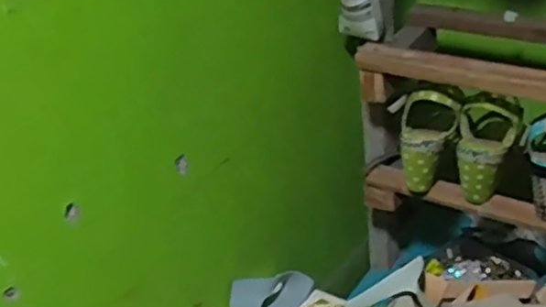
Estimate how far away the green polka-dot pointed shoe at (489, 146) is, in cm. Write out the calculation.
Edge pixels: (509, 108), (467, 200)
Actual size parallel to the image plane ≈ 13.7 cm
Apparent size = √((509 - 467)² + (200 - 108)²) = 101 px
Focal length ≈ 680 px
Depth = focal length × actual size / apparent size = 680 × 13.7 / 101 = 92.2 cm
